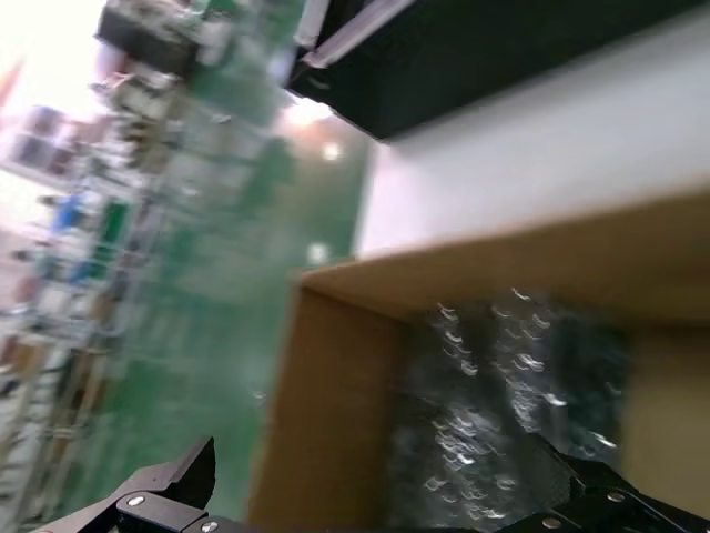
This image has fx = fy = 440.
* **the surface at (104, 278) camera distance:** 5.866 metres
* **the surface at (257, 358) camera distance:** 2.504 metres
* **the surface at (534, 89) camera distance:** 0.418 metres
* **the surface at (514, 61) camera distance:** 0.399 metres
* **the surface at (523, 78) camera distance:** 0.417 metres
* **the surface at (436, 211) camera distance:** 0.470 metres
